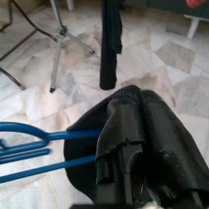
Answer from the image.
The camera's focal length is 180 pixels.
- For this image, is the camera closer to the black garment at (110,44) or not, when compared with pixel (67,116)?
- yes
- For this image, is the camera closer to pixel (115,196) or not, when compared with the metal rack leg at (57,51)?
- yes
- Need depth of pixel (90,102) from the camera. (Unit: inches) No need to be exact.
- 41 in
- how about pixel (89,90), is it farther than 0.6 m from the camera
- yes
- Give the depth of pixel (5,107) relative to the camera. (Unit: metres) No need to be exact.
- 1.07 m
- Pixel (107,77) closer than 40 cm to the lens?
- no
